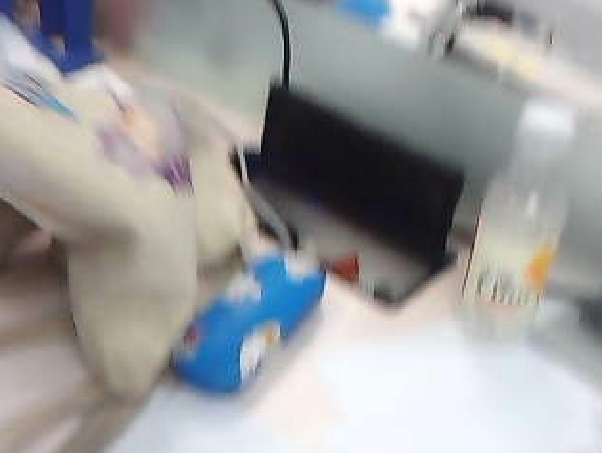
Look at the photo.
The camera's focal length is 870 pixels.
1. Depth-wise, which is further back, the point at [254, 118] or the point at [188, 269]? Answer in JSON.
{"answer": "point at [254, 118]"}
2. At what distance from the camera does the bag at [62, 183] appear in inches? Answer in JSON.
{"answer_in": 19.5}
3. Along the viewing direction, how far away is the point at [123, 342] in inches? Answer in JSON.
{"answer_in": 22.8}
